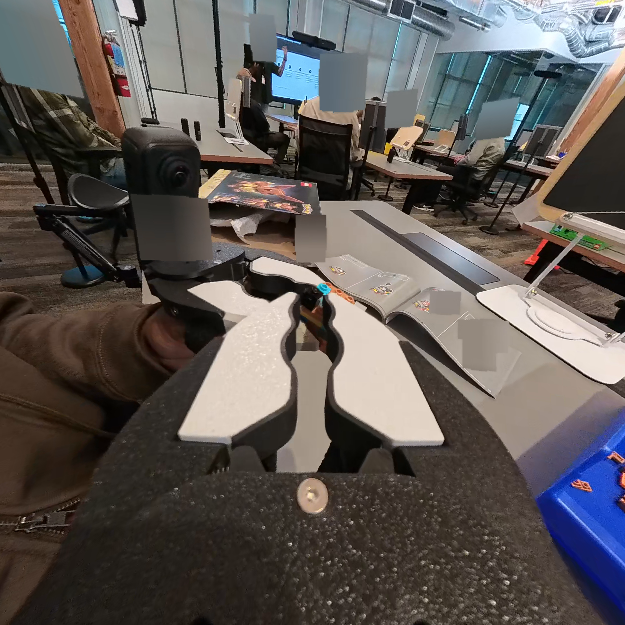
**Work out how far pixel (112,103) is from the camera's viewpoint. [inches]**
It's about 81.9 in away.

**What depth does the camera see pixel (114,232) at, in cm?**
Close to 206.6 cm.

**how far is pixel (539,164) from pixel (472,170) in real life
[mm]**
Just about 1534 mm.

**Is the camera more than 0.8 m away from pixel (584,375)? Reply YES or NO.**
NO

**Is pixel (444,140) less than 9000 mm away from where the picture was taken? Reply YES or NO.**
YES

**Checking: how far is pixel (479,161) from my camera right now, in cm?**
Roughly 324.3 cm.

